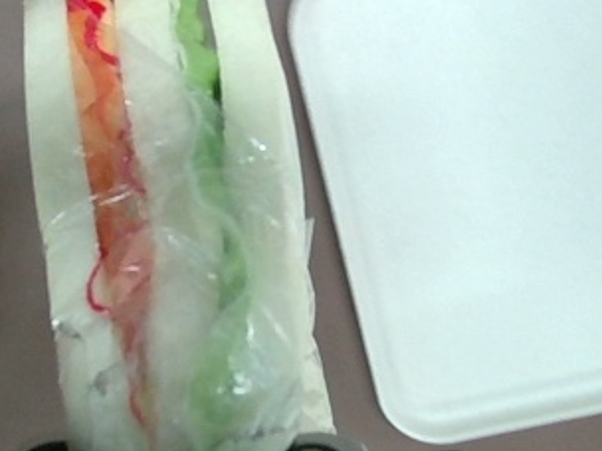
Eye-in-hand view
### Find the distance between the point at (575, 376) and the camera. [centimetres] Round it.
Close to 43 cm.

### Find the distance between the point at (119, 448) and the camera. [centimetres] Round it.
Close to 11 cm.

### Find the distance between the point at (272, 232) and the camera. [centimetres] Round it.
Close to 12 cm.

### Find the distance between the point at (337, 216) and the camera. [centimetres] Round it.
Close to 40 cm.

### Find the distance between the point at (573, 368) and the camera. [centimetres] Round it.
Close to 43 cm.

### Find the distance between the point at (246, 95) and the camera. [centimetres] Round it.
Close to 12 cm.

